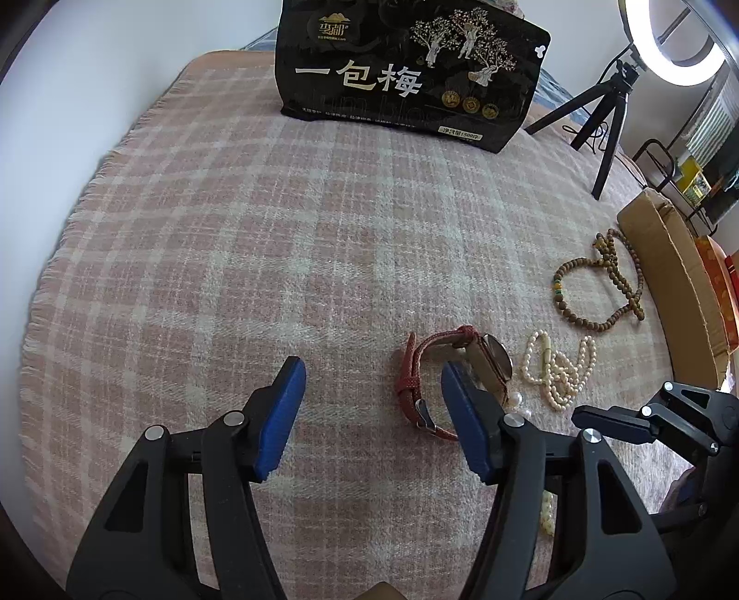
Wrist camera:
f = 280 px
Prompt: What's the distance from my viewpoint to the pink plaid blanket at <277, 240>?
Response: 165 millimetres.

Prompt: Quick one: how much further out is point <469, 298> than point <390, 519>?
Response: 61 millimetres.

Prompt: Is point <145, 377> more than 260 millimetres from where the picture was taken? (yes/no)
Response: No.

